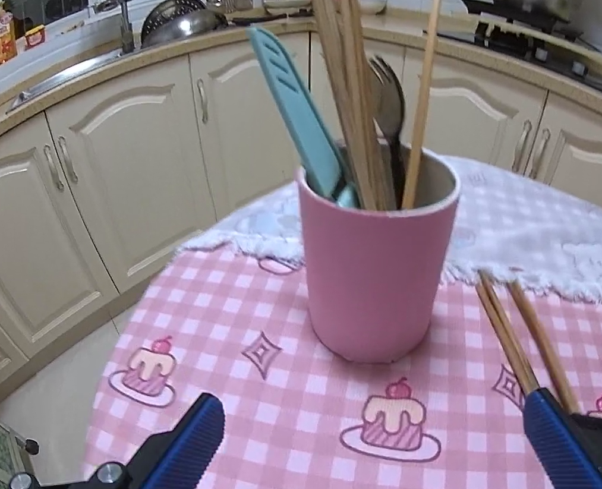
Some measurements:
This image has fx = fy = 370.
### Depth reading at the pink cup seen at (378, 262)? No need to be exact.
16 centimetres.

### What's the z-distance of the surface at (95, 241) from the camera? No need to be exact.
101 centimetres.

### how far is the surface at (530, 166) from the pink cup seen at (378, 262) in real life
No need to be exact.
77 centimetres.

### Find the depth of the surface at (509, 339). No need to be exact.
21 centimetres.

